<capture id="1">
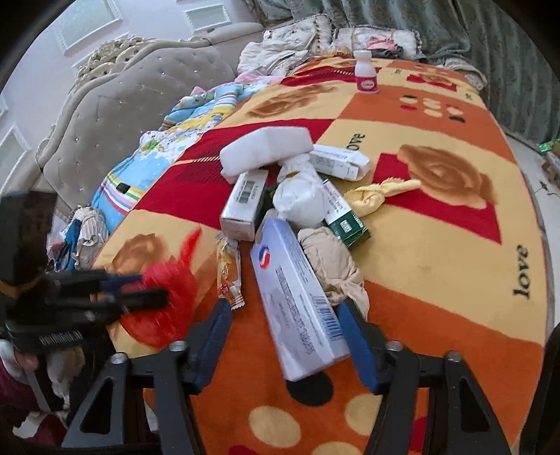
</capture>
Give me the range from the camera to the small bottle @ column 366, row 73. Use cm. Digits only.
32.2

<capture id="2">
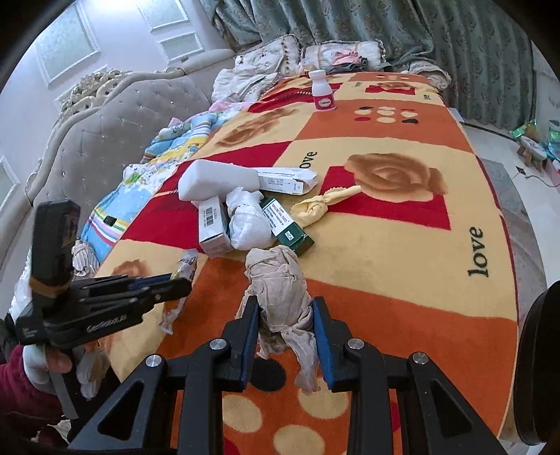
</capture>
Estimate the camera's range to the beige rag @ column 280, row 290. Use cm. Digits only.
10.7

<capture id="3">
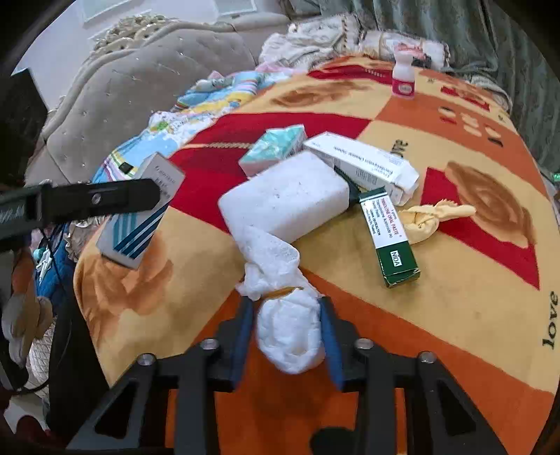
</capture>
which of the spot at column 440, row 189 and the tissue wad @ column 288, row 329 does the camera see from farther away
spot at column 440, row 189

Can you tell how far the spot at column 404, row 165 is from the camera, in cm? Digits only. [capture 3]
16.8

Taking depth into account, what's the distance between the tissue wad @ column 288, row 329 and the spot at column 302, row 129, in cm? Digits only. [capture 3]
21.0

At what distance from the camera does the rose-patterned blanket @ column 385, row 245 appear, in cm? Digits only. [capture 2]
18.4

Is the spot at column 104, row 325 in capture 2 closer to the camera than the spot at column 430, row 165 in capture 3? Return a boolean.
True

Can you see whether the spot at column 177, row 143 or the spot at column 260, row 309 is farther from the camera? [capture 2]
spot at column 177, row 143

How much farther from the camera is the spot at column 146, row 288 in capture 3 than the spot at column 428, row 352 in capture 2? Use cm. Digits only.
5.9

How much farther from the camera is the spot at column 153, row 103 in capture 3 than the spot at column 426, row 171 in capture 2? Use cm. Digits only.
57.7

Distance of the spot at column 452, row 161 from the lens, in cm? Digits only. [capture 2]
21.9

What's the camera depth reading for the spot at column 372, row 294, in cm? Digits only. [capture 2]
16.2

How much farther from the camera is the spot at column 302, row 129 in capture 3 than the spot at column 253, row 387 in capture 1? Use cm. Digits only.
8.2

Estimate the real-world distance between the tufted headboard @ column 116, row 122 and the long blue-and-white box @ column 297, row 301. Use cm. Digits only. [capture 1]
129.8

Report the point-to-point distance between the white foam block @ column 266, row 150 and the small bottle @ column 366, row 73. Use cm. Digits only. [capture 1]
39.0

